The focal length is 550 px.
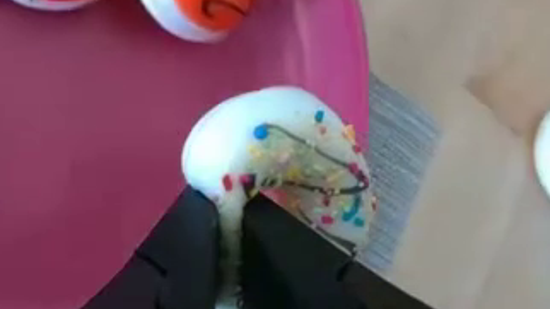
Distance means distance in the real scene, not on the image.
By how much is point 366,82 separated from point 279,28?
3.7 cm

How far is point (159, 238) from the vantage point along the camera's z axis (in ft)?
0.26

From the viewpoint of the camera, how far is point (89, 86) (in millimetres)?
167

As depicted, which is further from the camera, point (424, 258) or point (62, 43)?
point (424, 258)

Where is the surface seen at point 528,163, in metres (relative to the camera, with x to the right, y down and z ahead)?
(0.112, 0.003, 0.270)

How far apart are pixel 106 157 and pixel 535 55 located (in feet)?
0.71

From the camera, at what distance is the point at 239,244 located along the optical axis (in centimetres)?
9.5

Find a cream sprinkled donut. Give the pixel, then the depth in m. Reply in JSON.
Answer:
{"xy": [289, 173], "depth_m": 0.108}

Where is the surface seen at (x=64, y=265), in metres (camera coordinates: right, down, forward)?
(-0.061, 0.032, 0.154)

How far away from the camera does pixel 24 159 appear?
15.4 centimetres

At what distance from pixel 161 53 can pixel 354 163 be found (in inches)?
3.50

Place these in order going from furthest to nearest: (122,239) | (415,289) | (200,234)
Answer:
1. (415,289)
2. (122,239)
3. (200,234)

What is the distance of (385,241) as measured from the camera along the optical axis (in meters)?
0.22

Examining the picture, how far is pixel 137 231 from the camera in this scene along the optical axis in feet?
0.55

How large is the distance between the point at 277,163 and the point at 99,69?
0.293 feet

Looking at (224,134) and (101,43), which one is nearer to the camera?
(224,134)

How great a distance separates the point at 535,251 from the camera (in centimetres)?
26.3

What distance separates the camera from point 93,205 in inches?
6.38
